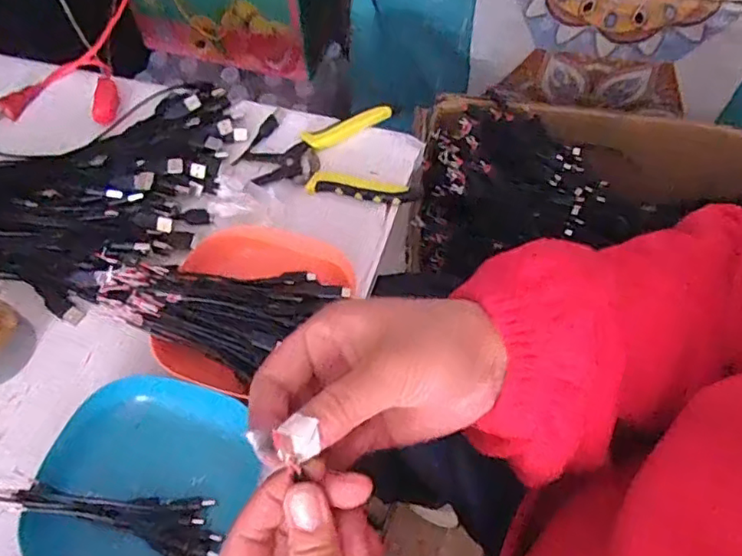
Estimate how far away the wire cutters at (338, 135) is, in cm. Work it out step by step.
Edges: (244, 160), (393, 109)
Real span ≈ 14.5 cm
Apparent span = √((393 − 244)² + (160 − 109)²) = 157 px
Focal length ≈ 600 px
Depth = focal length × real span ÷ apparent span = 600 × 14.5 ÷ 157 = 55.4 cm
